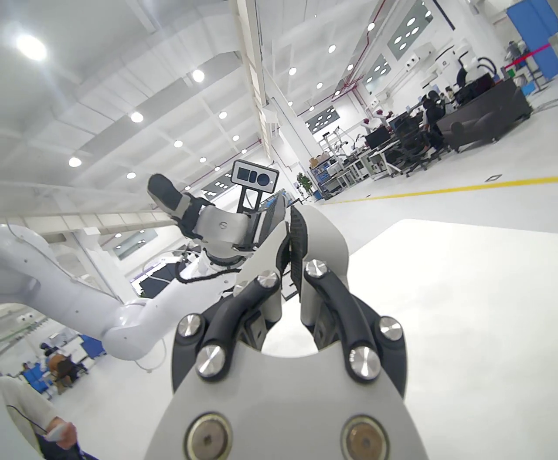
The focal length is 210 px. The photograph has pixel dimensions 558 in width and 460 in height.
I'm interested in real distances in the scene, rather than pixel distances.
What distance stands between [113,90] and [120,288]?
4176mm

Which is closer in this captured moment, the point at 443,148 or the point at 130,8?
the point at 130,8

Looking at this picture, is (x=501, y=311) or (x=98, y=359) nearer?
(x=501, y=311)

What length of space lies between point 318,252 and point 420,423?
0.799 feet

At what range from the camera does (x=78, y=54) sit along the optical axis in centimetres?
231.7

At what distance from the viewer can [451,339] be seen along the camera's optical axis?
9.72 inches

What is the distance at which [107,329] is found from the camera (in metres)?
0.406

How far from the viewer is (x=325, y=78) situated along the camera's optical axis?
19.757ft

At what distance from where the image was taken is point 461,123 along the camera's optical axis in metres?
3.085

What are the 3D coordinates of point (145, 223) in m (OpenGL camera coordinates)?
(-4.165, -0.151, -6.112)

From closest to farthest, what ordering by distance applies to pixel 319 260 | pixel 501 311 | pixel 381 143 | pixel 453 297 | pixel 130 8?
pixel 319 260
pixel 501 311
pixel 453 297
pixel 130 8
pixel 381 143

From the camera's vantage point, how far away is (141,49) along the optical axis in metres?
2.693

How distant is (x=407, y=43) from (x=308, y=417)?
25.286 ft

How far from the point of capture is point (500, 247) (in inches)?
12.45

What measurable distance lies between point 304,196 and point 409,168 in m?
3.220

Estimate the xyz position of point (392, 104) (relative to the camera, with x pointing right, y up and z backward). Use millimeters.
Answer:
(3267, 3418, -6120)

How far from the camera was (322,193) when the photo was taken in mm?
6490

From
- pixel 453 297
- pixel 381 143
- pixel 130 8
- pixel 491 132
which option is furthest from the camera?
pixel 381 143

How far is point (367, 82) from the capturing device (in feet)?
21.560

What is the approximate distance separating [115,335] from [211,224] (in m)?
0.360

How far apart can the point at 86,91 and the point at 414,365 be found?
437.3 centimetres

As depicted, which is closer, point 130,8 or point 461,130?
point 130,8

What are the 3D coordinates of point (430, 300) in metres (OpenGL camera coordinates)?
(0.235, -0.131, -0.321)
